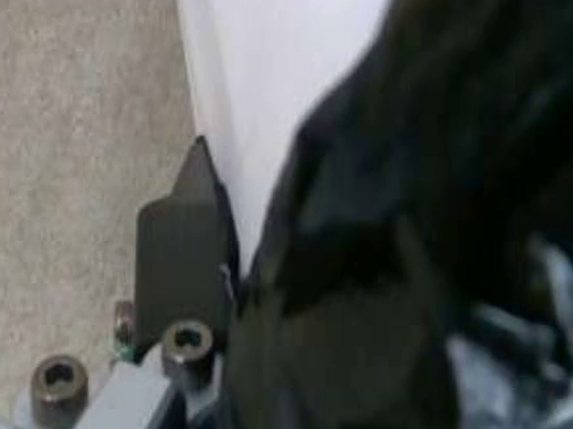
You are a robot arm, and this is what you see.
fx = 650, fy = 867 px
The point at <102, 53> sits 13.7 inches from the camera.
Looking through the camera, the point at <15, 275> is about 12.7 inches away.
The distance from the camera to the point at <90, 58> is 13.5 inches.
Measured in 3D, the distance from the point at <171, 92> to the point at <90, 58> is 2.3 inches.
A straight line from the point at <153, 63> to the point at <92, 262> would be 3.7 inches long.
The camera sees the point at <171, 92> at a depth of 15.2 inches.
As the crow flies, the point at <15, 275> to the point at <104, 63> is 4.0 inches.
